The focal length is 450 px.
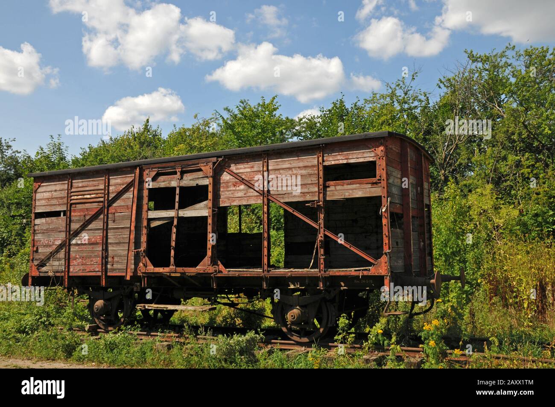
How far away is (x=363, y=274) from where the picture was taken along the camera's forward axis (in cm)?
870

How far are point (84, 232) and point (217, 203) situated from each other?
424 centimetres

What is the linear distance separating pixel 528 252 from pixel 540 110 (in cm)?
1329

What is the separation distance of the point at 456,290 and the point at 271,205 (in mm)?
11026

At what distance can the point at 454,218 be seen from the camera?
520 inches

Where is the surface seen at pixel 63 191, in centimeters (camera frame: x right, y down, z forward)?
(-603, -35, 1259)

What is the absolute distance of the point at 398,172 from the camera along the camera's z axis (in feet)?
31.0

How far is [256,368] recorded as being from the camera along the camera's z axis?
832 centimetres

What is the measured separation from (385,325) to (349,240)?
246cm

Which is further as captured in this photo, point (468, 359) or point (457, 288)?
point (457, 288)

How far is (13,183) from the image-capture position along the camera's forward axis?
109 ft

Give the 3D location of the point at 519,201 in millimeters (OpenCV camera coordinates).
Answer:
(11517, -81, 21250)

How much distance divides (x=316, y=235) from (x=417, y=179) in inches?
138

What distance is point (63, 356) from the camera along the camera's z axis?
9.92 metres

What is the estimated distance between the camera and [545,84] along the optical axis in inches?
1051

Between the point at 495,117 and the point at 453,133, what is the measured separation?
8.60ft

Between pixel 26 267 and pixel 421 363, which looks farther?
pixel 26 267

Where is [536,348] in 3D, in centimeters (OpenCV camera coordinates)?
(496, 278, 856)

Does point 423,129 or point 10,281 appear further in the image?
point 423,129

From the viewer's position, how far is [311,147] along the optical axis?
9.52 metres
